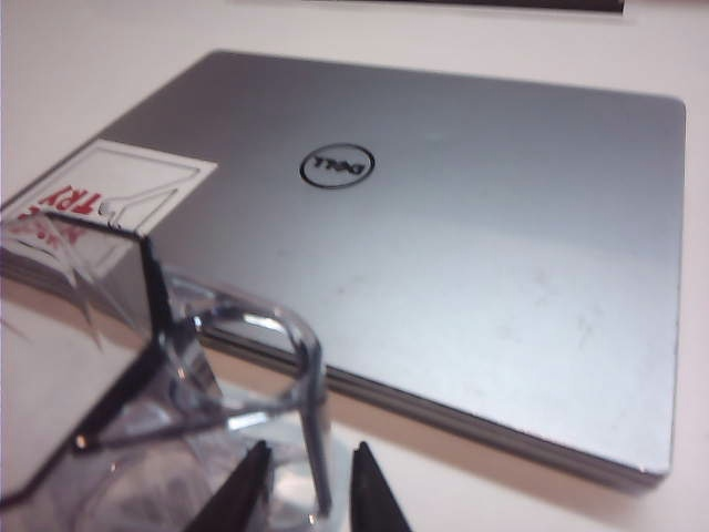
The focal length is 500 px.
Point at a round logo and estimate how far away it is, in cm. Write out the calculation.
Location: (336, 165)
Opposite edges: (300, 166), (373, 166)
Size in pixels = 373 - 300 = 73 px
Physical size ≈ 3.9 cm
Distance = focal length * physical size / size in pixels = 500 * 3.9 / 73 = 26.7 cm
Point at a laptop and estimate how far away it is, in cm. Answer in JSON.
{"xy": [471, 235], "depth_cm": 22.0}
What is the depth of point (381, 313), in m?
0.195
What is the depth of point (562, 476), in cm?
16.6
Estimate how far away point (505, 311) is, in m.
0.190
